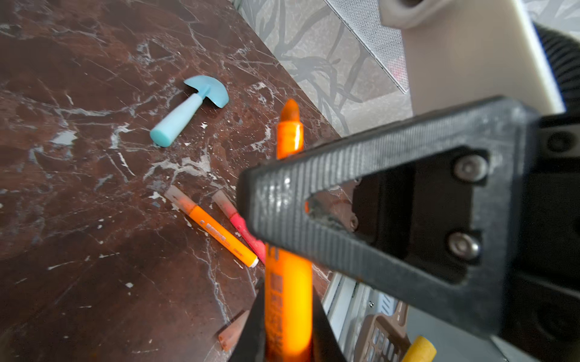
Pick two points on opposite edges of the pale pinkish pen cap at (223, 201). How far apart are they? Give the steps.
Actual size ≈ 3.6 cm
Opposite edges: (215, 192), (234, 214)
Size in pixels = sqrt((234 - 215)^2 + (214 - 192)^2) = 29 px
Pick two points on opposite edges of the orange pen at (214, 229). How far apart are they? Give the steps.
Actual size ≈ 13.4 cm
Opposite edges: (168, 189), (256, 264)
Size in pixels = sqrt((256 - 168)^2 + (264 - 189)^2) = 116 px
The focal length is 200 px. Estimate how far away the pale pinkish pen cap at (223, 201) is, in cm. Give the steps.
Distance from the camera = focal length * actual size / size in pixels = 200 * 3.6 / 29 = 24.8 cm
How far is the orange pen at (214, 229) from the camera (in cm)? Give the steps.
Distance from the camera = focal length * actual size / size in pixels = 200 * 13.4 / 116 = 23.1 cm
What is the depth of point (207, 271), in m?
0.227
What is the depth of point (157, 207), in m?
0.229
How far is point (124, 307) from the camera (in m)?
0.174
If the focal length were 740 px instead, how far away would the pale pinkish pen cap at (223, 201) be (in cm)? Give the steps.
Distance from the camera = focal length * actual size / size in pixels = 740 * 3.6 / 29 = 91.9 cm
